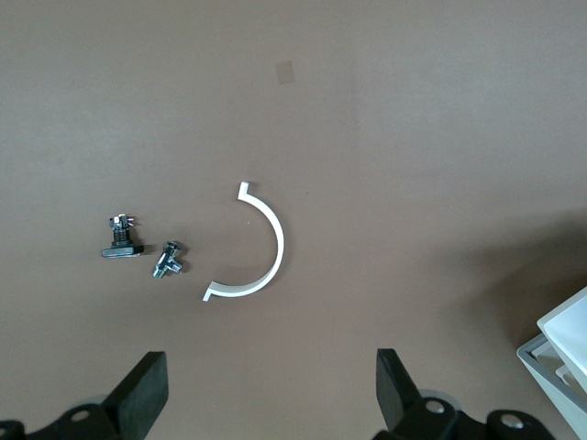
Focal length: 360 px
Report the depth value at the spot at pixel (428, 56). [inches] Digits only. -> 19.5
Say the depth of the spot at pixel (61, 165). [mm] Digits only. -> 536
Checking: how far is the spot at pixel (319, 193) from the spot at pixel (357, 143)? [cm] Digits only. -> 9.2
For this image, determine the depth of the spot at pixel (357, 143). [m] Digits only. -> 0.520
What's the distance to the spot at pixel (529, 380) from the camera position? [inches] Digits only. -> 22.9
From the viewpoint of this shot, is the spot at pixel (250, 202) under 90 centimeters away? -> Yes.
